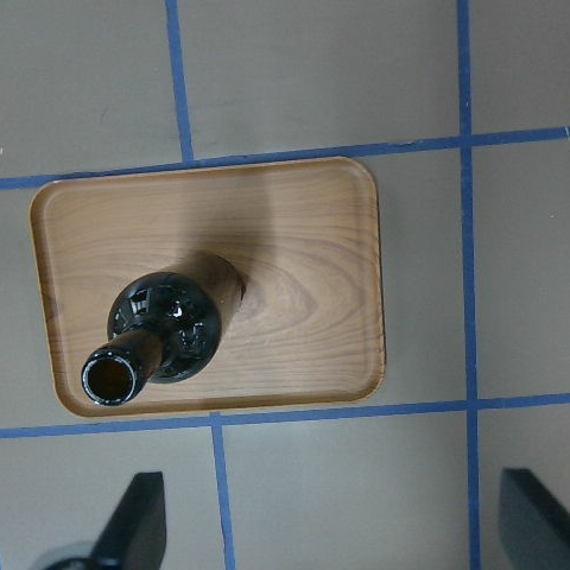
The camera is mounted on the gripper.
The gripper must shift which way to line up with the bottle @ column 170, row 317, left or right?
Left
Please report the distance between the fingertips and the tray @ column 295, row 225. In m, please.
0.354 m
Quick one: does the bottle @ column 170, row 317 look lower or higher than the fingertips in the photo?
Higher
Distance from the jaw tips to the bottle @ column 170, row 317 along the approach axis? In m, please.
0.178 m
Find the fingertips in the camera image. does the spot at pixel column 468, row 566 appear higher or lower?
Lower
